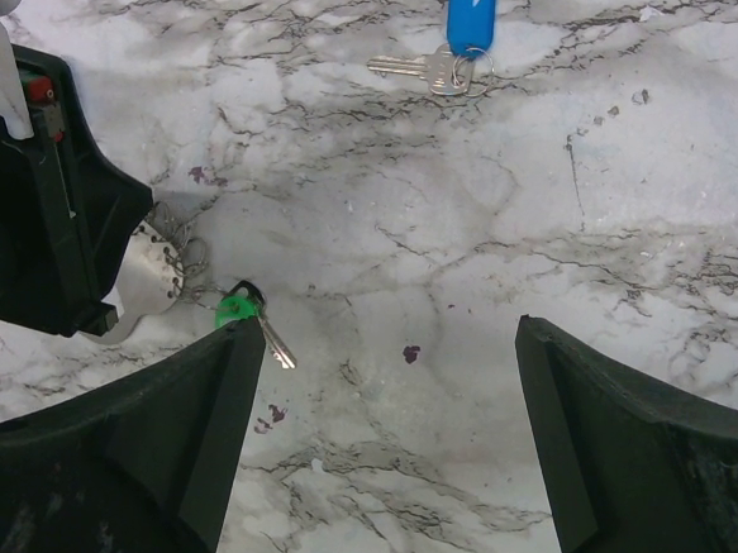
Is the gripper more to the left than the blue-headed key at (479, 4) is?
yes

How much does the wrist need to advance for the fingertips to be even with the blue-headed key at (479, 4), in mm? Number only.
160

